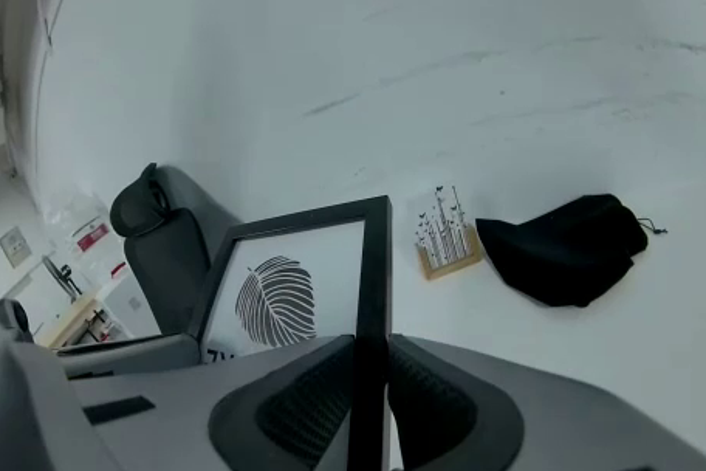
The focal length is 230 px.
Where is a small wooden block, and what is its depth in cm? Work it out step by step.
Pixel: (448, 242)
Endpoints: (414, 239), (472, 220)
Span in the image = sqrt((472 - 414)^2 + (239 - 220)^2) = 61 px
Real span: about 10.5 cm
Distance from the camera = focal length * real span / span in the image = 230 * 10.5 / 61 = 39.6 cm
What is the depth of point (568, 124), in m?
0.313
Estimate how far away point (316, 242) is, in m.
0.152
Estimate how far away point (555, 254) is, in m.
0.281
